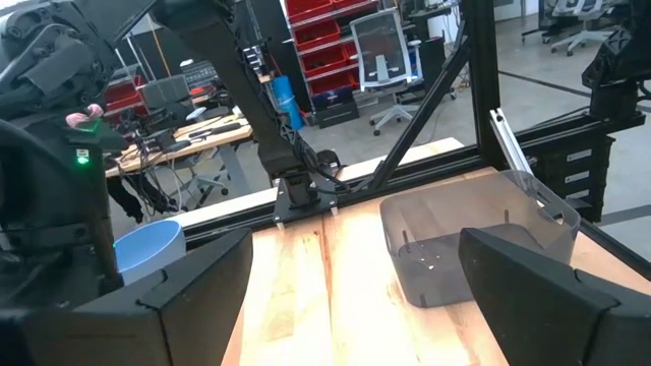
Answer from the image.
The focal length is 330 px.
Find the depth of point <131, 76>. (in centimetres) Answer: 395.3 centimetres
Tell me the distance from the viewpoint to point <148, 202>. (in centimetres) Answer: 258.4 centimetres
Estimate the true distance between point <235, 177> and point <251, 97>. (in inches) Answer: 71.4 inches
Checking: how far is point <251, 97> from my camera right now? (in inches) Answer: 19.7 inches
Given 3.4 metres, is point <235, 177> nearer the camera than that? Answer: yep
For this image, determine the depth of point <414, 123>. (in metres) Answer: 0.570 metres
